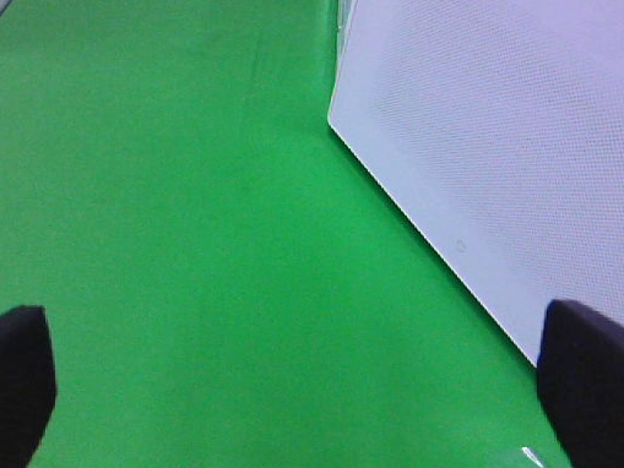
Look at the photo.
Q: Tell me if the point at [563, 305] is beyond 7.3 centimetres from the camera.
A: Yes
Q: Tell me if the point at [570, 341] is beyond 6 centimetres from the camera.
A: Yes
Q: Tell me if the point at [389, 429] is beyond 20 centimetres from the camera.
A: Yes
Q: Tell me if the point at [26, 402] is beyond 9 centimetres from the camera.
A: Yes
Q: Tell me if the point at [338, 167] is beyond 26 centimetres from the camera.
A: Yes
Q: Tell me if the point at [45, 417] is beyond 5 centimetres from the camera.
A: Yes
